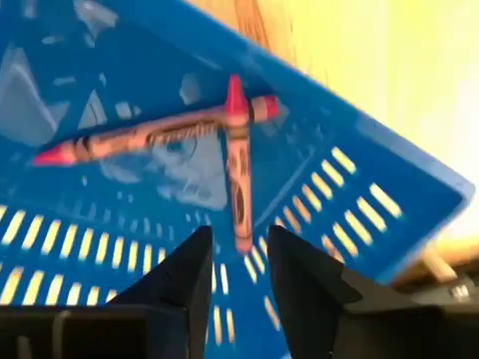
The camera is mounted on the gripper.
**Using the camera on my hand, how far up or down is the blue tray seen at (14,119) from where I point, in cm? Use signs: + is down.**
-3.7

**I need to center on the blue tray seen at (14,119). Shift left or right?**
left

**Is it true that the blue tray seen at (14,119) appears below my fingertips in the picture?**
no

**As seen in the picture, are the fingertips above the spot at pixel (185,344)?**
yes

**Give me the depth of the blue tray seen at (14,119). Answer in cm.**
11.1

